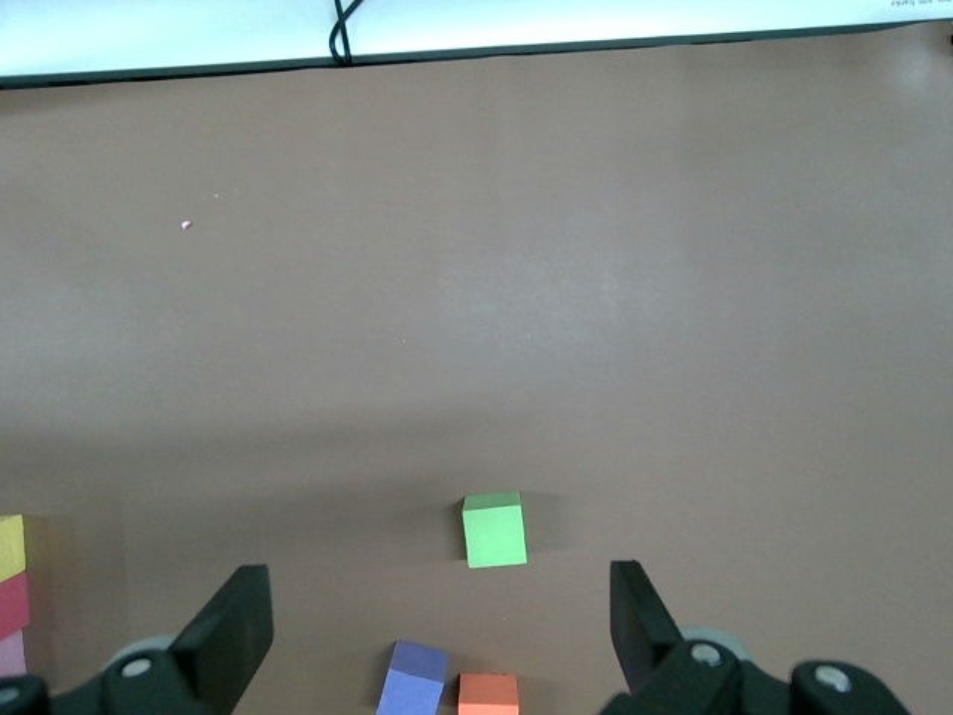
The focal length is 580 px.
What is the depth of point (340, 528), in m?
0.636
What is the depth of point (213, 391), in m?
0.633
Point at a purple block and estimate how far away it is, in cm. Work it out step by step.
Location: (419, 666)
Endpoints: (387, 676), (441, 691)
Span in the image = sqrt((441 - 387)^2 + (691 - 676)^2) = 56 px
Real span ≈ 5.6 cm
Distance = focal length * real span / span in the image = 580 * 5.6 / 56 = 58.0 cm
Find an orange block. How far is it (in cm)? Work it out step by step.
Location: (487, 693)
Endpoints: (460, 694), (517, 694)
Span in the image = 517 - 460 = 57 px
Real span ≈ 6.0 cm
Distance = focal length * real span / span in the image = 580 * 6.0 / 57 = 61.1 cm
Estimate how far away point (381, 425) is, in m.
0.635
